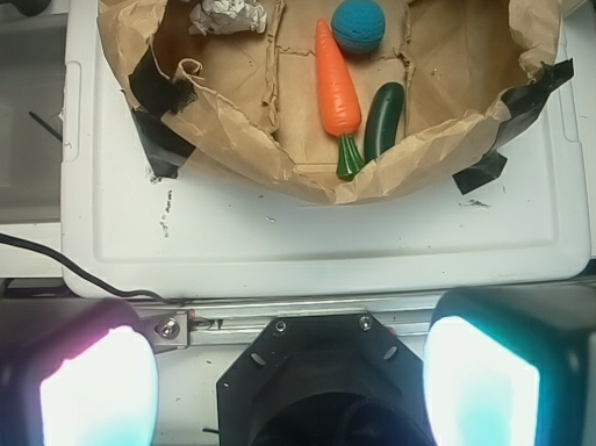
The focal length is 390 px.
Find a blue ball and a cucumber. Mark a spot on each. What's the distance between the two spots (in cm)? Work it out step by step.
Blue ball: pixel (359, 23), depth: about 27.4 cm
Cucumber: pixel (383, 122), depth: about 28.2 cm
Difference in the image plane: about 7.3 cm
Depth difference = 28.2 - 27.4 = 0.8 cm
Total distance = sqrt(difference in the image plane^2 + depth difference^2) = sqrt(7.3^2 + 0.8^2) = 7.3 cm
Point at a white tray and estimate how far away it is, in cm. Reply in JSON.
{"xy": [329, 242], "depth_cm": 29.2}
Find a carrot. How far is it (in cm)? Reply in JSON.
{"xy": [336, 79], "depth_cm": 28.5}
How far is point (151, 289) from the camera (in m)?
0.292
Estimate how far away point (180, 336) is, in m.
0.273
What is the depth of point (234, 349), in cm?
29.1
